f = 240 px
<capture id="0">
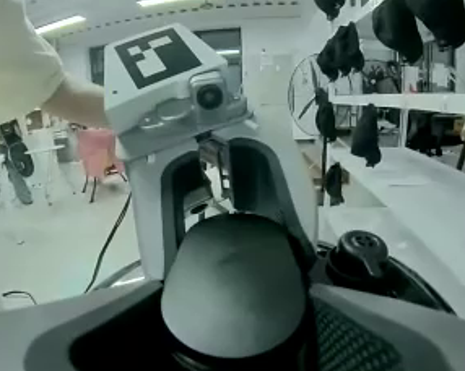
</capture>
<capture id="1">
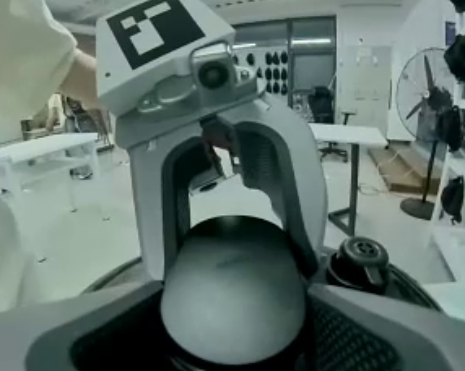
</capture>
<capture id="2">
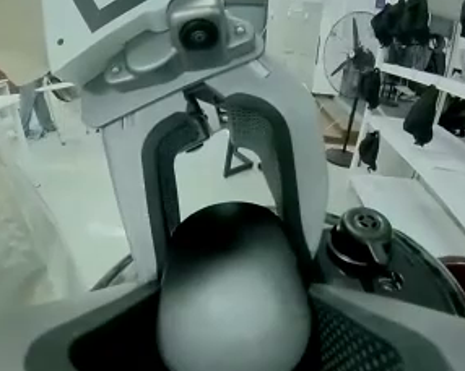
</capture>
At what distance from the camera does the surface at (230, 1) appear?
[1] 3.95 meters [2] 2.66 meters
1
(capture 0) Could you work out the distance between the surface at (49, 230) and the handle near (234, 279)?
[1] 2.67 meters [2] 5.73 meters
1
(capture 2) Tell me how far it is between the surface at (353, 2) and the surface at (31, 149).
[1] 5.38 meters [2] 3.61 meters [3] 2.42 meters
1
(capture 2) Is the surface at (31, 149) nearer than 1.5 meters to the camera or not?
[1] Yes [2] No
2
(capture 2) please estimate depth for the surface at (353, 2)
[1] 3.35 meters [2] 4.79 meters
1
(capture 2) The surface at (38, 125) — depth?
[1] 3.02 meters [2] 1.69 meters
1
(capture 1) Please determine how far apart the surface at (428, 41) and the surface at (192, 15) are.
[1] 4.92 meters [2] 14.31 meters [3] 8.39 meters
1
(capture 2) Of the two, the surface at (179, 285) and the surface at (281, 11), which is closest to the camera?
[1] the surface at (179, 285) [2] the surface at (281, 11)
1
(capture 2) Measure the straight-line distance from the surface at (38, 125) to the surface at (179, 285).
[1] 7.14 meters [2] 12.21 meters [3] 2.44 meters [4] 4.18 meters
4
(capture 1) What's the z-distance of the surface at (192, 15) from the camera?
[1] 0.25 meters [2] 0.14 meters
2
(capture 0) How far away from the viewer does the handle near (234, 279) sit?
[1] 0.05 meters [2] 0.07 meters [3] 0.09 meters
3
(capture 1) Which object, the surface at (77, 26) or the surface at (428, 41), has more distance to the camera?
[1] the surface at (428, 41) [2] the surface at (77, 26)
2
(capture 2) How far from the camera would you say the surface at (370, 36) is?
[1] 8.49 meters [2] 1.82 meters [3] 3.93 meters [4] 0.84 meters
2
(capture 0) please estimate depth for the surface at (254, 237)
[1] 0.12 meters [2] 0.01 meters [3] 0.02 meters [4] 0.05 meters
1
